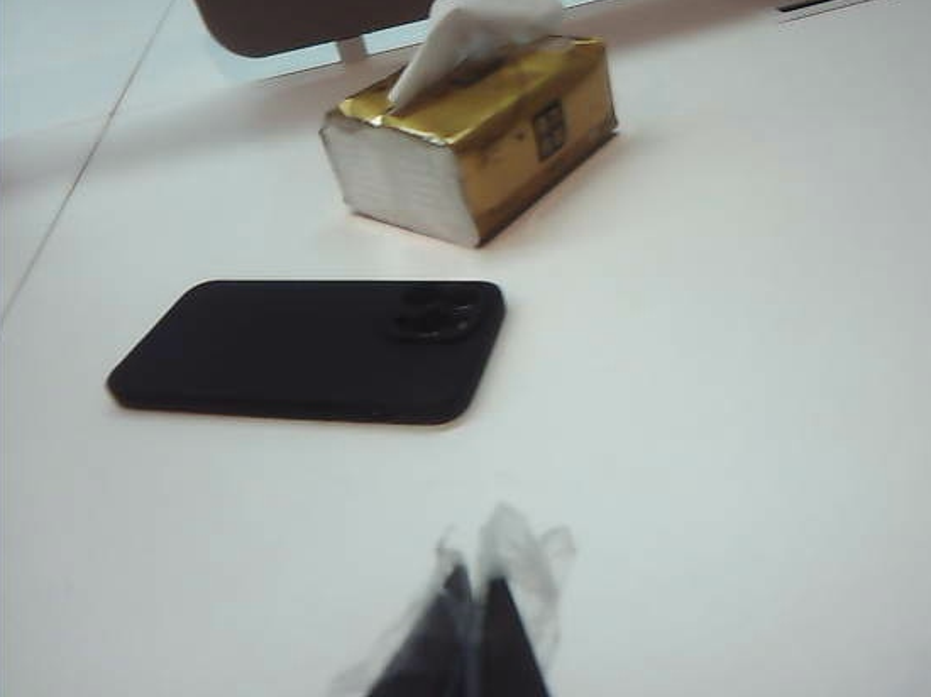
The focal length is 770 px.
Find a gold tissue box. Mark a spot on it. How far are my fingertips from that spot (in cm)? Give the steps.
Where the fingertips would meet: at (474, 600), depth ≈ 9.5 cm
Gold tissue box: at (476, 141), depth ≈ 36.3 cm
Forward = object depth − fingertip depth = 36.3 − 9.5 = 26.8 cm
Right of the fingertips ≈ -2.5 cm
Down from the fingertips ≈ -11.0 cm
Straight-line distance = √(forward² + right² + down²) = √(26.8² + (-2.5)² + (-11.0)²) = 29.1 cm
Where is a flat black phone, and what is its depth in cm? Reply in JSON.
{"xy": [315, 351], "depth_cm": 32.1}
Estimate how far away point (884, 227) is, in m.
0.34
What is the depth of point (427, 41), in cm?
37.9
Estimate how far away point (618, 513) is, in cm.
24.5
